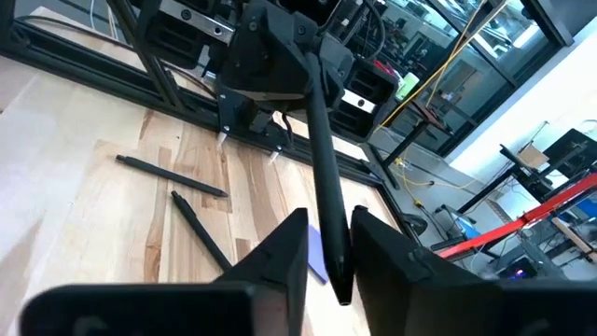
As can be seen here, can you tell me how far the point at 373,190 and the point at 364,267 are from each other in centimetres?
67.3

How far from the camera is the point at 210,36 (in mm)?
187

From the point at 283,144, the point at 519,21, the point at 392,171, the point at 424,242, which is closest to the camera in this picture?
the point at 283,144

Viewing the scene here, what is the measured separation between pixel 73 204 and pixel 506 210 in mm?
5098

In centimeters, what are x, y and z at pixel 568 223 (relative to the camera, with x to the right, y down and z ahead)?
(232.4, 49.0, 263.5)

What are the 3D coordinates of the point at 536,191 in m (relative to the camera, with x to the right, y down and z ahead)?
(2.072, 0.213, 2.670)

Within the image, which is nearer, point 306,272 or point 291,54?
point 306,272

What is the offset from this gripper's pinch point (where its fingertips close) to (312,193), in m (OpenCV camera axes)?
(0.006, 0.030, 0.465)

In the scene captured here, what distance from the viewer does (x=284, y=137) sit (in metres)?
0.617

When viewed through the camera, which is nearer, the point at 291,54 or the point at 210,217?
the point at 291,54

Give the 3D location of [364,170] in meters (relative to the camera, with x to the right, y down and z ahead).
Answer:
(0.152, 0.006, 0.769)

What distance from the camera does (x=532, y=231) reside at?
2.963m

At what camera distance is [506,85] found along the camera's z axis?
4814mm

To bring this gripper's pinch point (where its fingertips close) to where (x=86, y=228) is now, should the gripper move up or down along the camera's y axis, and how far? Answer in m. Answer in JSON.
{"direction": "down", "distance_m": 0.040}

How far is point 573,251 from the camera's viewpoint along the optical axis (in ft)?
9.486

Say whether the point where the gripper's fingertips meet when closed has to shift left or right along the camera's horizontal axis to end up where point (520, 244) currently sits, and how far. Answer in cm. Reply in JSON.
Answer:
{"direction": "right", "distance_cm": 199.4}

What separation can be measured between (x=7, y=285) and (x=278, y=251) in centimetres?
27.6

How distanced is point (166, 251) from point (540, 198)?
3.249 metres

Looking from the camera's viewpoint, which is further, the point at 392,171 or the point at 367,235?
the point at 392,171

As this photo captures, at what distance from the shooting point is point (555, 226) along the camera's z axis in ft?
8.699

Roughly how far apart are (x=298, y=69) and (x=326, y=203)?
0.342ft

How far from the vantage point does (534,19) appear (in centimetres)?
401.8

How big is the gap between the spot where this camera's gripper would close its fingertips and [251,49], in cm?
13.6

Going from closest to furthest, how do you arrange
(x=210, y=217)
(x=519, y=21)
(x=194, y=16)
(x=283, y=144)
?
(x=194, y=16) < (x=210, y=217) < (x=283, y=144) < (x=519, y=21)

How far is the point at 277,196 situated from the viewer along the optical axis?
504mm

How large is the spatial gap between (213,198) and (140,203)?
3.74 inches

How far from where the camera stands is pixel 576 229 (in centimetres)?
261.2
